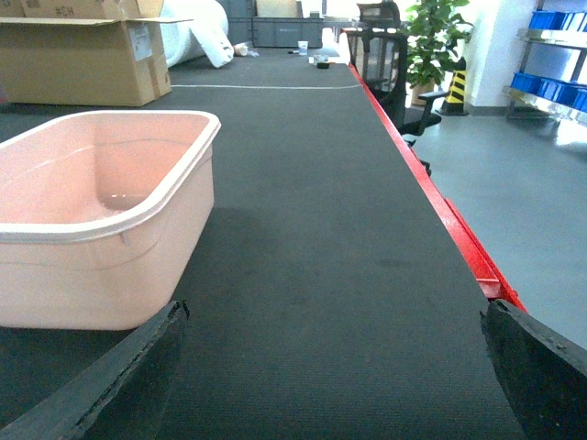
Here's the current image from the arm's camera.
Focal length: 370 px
range to the red strip at (492, 281) (m) = 0.462
lateral gap to the red strip at (492, 281) (m; use signs: + is right) = +0.229
